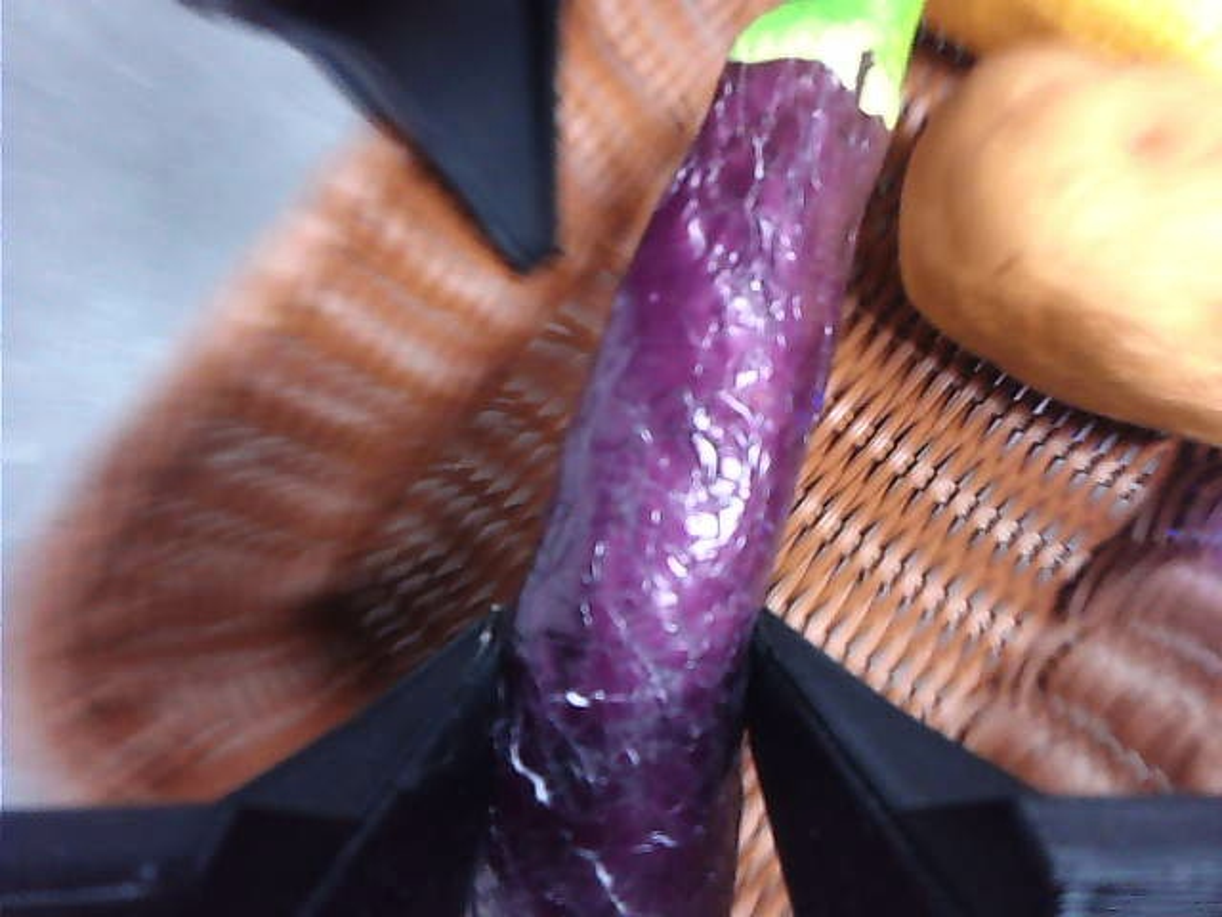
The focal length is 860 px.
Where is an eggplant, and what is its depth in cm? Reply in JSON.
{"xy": [617, 740], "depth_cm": 9.5}
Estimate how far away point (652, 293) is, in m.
0.109
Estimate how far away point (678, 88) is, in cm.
22.6
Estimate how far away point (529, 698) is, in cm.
10.1
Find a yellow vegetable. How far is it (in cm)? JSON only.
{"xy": [1062, 201], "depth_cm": 16.0}
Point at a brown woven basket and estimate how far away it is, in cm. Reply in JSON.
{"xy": [325, 495], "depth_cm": 20.2}
